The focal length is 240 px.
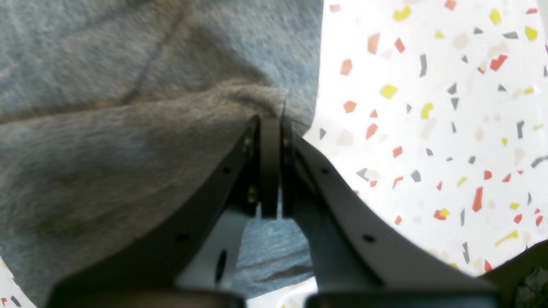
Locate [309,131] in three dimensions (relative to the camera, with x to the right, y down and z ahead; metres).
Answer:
(0.024, -0.015, 0.159)

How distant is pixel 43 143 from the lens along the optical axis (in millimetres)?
120

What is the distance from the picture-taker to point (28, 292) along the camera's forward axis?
0.135 metres

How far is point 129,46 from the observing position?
12.3 centimetres

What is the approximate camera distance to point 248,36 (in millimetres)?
128

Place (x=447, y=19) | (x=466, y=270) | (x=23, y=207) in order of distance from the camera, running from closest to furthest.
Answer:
(x=23, y=207) < (x=447, y=19) < (x=466, y=270)

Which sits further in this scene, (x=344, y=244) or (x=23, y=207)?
(x=23, y=207)

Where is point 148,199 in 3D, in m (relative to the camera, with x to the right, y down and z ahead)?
(-0.073, 0.026, 0.135)

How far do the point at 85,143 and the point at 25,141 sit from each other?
0.094 feet

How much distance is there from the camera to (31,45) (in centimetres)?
11.5

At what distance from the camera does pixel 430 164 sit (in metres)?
0.178

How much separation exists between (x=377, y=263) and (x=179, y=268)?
0.042 metres

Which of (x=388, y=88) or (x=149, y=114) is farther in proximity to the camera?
(x=388, y=88)

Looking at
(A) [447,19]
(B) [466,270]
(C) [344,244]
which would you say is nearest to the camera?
(C) [344,244]

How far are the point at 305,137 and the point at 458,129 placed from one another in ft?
0.390

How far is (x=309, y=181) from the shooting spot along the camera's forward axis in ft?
0.264

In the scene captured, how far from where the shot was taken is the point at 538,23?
0.170 metres

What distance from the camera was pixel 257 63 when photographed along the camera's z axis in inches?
5.15

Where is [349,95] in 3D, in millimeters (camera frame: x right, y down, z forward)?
(51, -40, 159)

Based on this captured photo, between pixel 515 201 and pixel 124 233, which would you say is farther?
pixel 515 201

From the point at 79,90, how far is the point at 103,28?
1.37 inches

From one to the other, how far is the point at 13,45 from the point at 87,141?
0.188 ft

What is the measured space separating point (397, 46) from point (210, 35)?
122 mm
